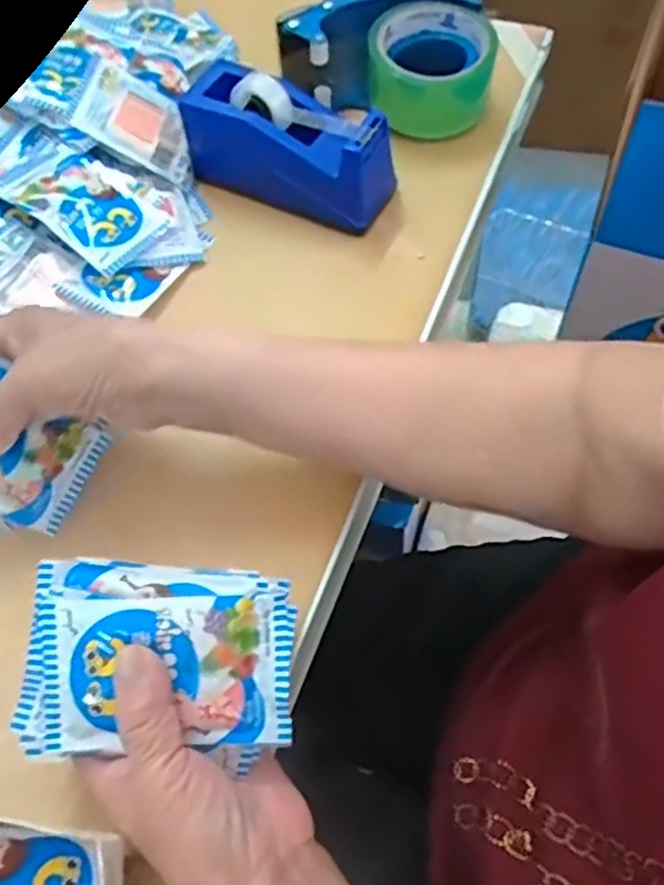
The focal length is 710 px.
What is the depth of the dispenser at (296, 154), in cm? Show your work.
Opposite edges: (179, 108), (396, 185)
Physical span: about 16.5 cm
Span in the image = sqrt((396 - 179)^2 + (185 - 108)^2) = 230 px
Distance from the camera = focal length * physical span / span in the image = 710 * 16.5 / 230 = 50.9 cm
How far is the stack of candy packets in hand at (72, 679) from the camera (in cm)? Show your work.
Opposite edges: (25, 661), (291, 661)
Physical span: about 12.2 cm
Span in the image = 291 - 25 = 266 px
Distance from the camera = focal length * physical span / span in the image = 710 * 12.2 / 266 = 32.6 cm
